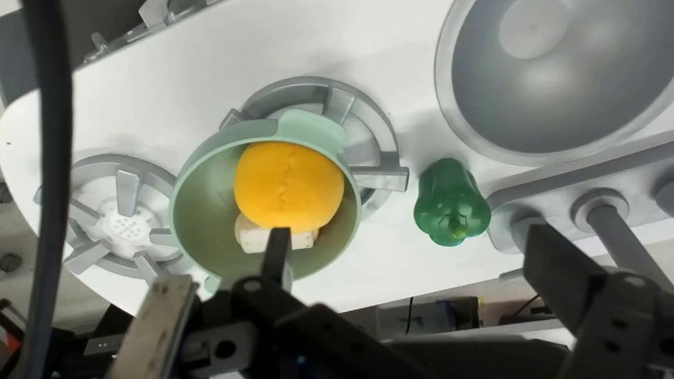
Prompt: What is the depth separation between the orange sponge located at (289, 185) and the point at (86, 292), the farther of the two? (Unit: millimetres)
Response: 1485 mm.

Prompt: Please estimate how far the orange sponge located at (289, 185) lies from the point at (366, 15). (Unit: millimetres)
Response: ~114 mm

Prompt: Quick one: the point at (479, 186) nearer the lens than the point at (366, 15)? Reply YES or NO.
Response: NO.

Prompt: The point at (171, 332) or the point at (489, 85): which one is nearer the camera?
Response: the point at (171, 332)

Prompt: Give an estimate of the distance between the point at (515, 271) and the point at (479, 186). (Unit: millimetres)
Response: It's about 96 mm.

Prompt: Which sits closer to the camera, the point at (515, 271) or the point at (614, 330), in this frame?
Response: The point at (614, 330), it seems.

